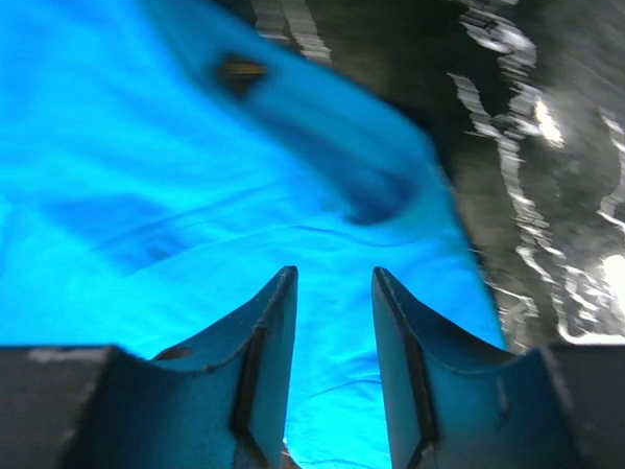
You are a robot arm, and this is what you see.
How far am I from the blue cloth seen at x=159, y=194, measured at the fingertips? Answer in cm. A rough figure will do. 11
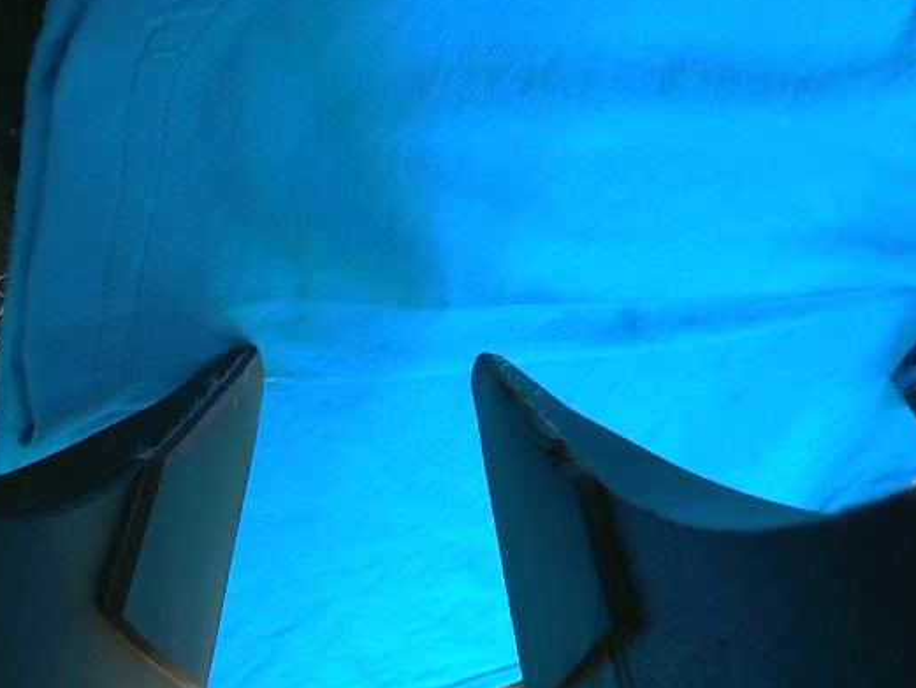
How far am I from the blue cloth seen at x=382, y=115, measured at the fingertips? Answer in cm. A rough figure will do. 5
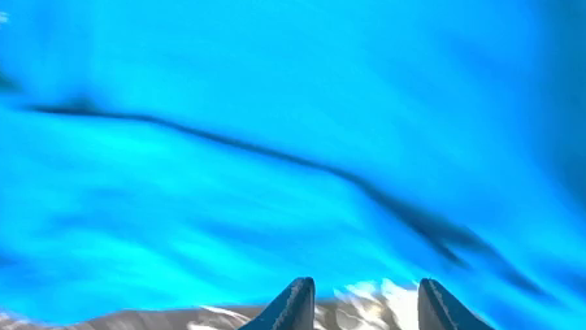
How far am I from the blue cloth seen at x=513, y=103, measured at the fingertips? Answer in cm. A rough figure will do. 10
